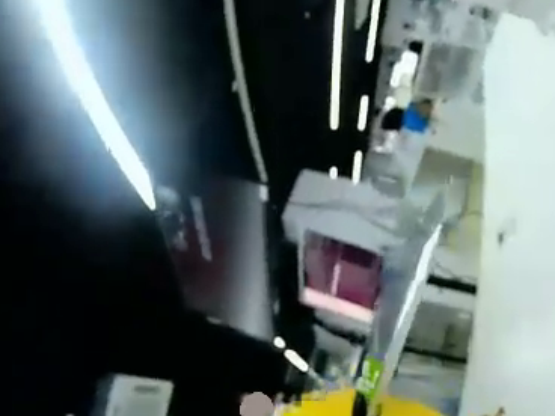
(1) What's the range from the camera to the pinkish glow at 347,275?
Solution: 0.75 meters
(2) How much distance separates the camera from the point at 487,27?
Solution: 1.43 meters
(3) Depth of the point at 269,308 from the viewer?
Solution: 0.86 meters
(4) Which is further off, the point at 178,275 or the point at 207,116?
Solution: The point at 207,116
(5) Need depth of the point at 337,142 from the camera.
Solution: 5.12 meters
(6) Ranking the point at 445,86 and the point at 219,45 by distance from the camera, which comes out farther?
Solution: The point at 219,45
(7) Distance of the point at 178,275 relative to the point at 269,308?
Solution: 0.32 meters
